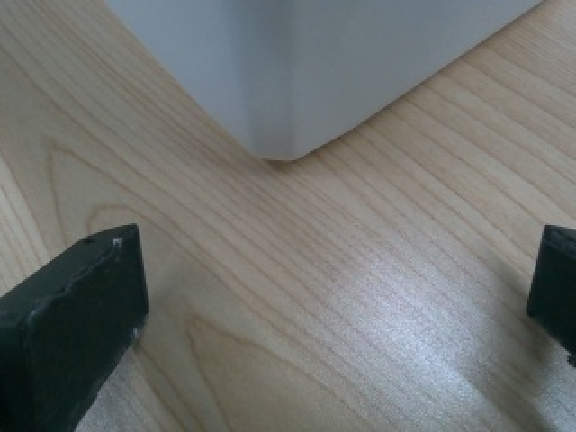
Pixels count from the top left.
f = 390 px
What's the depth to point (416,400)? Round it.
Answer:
About 9 centimeters.
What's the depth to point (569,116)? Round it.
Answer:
About 12 centimeters.
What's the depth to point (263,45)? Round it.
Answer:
About 7 centimeters.
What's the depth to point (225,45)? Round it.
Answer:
About 7 centimeters.
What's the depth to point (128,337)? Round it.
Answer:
About 8 centimeters.
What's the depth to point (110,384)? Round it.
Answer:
About 9 centimeters.
